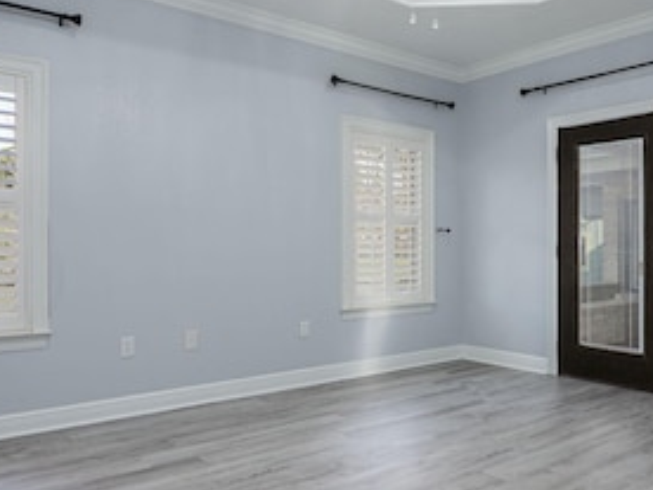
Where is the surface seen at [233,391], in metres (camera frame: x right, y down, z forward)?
(-0.62, 1.02, 4.50)

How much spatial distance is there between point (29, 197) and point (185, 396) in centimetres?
157

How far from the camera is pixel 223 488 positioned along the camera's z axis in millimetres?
2845

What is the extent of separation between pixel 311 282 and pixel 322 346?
1.68ft

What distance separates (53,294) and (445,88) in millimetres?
3778

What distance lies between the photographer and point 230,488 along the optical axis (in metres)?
2.84

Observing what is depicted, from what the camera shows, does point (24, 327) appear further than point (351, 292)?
No

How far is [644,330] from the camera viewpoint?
14.7 ft

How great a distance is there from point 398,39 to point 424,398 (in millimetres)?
2849

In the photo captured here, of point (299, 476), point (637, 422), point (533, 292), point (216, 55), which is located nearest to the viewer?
point (299, 476)

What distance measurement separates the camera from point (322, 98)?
5.00 metres

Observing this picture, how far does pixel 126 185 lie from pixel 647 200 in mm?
3633

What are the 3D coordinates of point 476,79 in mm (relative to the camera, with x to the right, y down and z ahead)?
(1435, -1553, 5823)

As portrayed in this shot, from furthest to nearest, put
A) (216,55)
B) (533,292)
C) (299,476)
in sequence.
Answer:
(533,292) > (216,55) > (299,476)

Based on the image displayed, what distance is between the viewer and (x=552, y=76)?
5.15 meters

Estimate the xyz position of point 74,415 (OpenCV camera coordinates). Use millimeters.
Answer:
(-1464, 1007, 3911)

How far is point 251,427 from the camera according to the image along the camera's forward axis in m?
3.79

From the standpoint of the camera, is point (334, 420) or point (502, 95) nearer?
point (334, 420)

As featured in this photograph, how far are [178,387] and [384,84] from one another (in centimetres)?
297

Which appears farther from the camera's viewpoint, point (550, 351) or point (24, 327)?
point (550, 351)

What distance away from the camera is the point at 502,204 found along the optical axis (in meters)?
5.56

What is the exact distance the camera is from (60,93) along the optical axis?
12.8 feet

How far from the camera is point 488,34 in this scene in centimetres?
494
